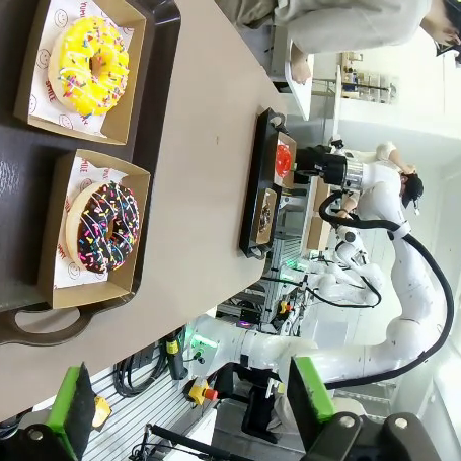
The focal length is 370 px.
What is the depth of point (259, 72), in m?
0.88
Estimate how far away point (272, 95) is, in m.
1.02
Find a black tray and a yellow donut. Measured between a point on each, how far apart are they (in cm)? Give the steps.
Black tray: at (262, 162), depth ≈ 88.4 cm
Yellow donut: at (89, 58), depth ≈ 28.2 cm
Difference in the image plane ≈ 25.9 cm
Depth difference = 88.4 - 28.2 = 60.2 cm
Total distance = √(difference in the image plane² + depth difference²) = √(25.9² + 60.2²) = 65.5 cm
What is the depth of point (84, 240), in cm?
33.5
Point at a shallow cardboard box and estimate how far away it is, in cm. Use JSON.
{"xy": [123, 14], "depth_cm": 31.8}
